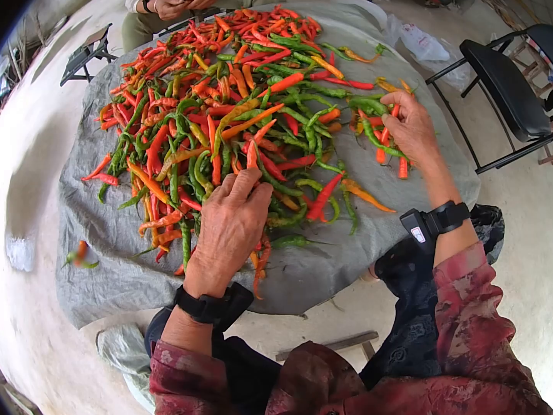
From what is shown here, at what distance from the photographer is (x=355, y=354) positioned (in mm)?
633

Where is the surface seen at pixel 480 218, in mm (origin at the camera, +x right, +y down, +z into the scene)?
(751, 28, 640)

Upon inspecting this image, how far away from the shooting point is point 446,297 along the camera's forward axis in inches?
9.26

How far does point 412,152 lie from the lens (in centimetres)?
26.2

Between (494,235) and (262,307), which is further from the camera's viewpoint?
(494,235)

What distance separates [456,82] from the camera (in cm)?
89.5

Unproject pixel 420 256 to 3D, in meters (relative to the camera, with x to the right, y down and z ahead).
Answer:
(0.232, 0.079, 0.328)

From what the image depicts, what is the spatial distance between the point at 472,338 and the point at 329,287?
0.707ft

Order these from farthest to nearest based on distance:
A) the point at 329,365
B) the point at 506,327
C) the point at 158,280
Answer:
the point at 329,365, the point at 158,280, the point at 506,327

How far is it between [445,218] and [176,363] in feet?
1.230

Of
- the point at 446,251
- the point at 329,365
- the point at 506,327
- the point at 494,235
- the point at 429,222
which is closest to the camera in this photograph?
the point at 506,327

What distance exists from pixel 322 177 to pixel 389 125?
0.441 ft

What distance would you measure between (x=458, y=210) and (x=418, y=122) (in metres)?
0.128

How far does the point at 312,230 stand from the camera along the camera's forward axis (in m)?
0.349

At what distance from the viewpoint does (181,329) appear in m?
0.232

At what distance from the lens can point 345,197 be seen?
0.357 metres

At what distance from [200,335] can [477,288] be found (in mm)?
349

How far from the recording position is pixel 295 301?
326 millimetres

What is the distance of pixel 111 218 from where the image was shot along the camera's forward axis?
1.217ft

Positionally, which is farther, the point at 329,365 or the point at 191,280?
the point at 329,365

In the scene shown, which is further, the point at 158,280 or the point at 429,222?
the point at 158,280

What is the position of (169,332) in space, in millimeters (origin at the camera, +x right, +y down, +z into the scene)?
(-135, 144, 234)

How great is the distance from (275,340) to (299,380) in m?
0.380
